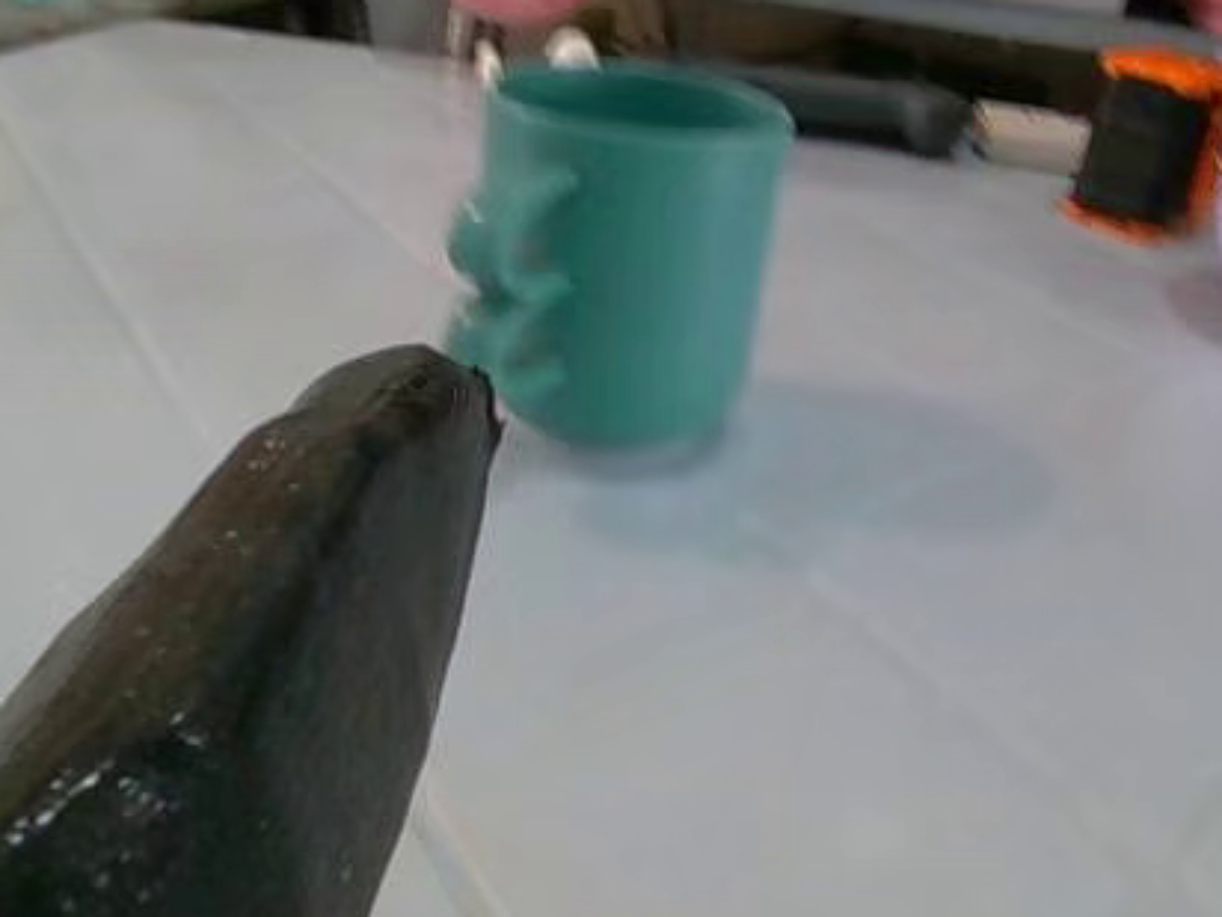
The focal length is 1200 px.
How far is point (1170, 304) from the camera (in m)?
0.53
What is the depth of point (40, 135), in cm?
52.6
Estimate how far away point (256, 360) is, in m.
0.35
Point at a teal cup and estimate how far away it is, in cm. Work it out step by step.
Location: (612, 238)
Endpoints: (454, 224), (761, 281)
Size in pixels = √((761 − 454)² + (281 − 224)²) = 312 px
Actual size ≈ 8.0 cm
Depth = focal length × actual size ÷ size in pixels = 1200 × 8.0 ÷ 312 = 30.8 cm
